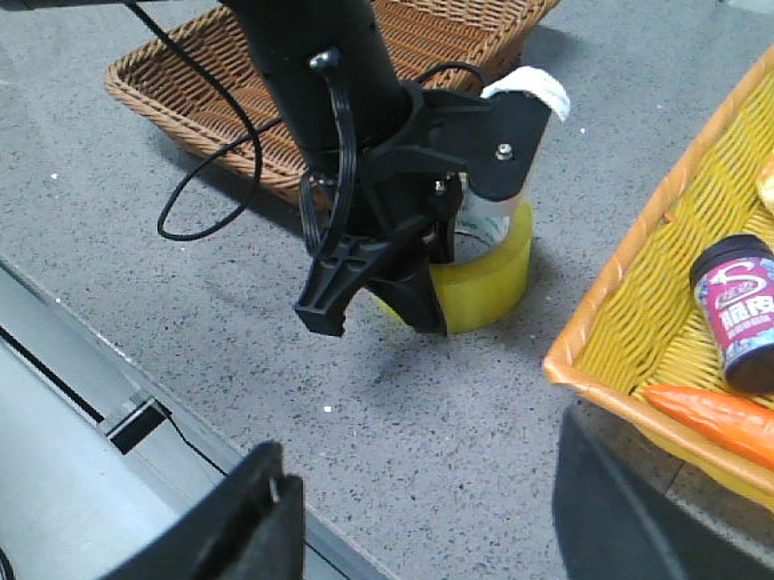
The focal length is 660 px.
is the robot's hand on the left or right of the yellow wicker basket near (635, 334) in this shot? left
left or right: which way does the yellow wicker basket near (635, 334) go to reach the small jar near (769, 352)? right
